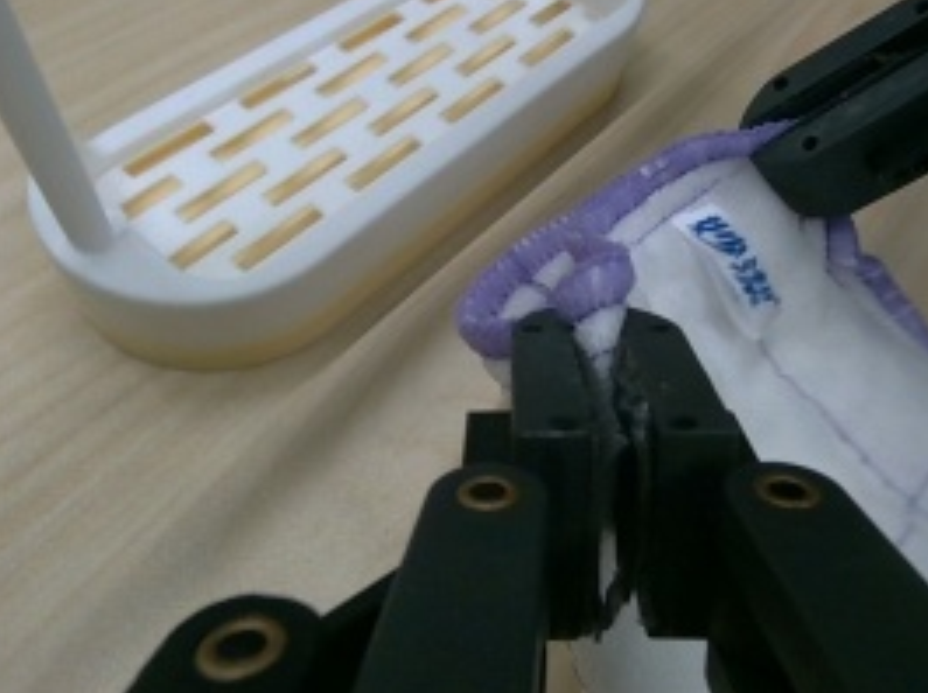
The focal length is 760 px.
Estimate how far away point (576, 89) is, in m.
0.193
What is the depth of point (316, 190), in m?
0.167
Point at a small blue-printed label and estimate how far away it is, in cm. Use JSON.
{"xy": [705, 225], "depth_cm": 12.7}
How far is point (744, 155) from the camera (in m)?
0.137
